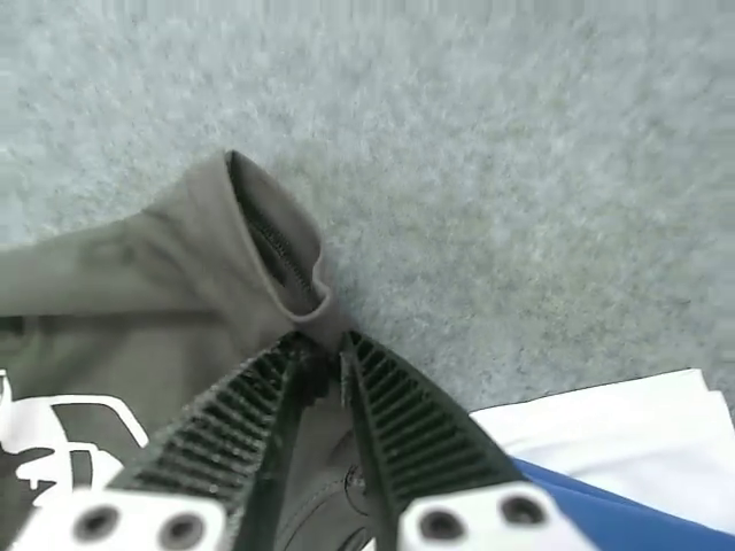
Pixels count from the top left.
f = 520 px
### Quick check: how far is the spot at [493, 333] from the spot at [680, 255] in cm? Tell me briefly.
The distance of the spot at [493, 333] from the spot at [680, 255] is about 8.9 cm.

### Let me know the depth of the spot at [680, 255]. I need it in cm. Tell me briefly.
From the viewpoint of this photo, the spot at [680, 255] is 22.7 cm away.

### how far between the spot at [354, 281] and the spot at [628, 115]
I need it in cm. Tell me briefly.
The 3D distance between the spot at [354, 281] and the spot at [628, 115] comes to 14.0 cm.

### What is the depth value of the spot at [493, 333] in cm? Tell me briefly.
The z-distance from the camera to the spot at [493, 333] is 22.2 cm.

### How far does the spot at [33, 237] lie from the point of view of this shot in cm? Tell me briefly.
Seen from the camera, the spot at [33, 237] lies at a depth of 21.4 cm.

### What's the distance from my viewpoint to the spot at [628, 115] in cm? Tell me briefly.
The spot at [628, 115] is at a depth of 22.8 cm.

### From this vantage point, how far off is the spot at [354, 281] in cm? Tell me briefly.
The distance from the camera to the spot at [354, 281] is 22.0 cm.

